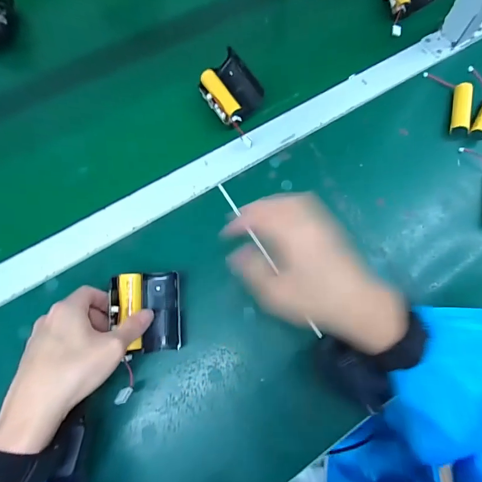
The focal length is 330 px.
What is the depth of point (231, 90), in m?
0.393
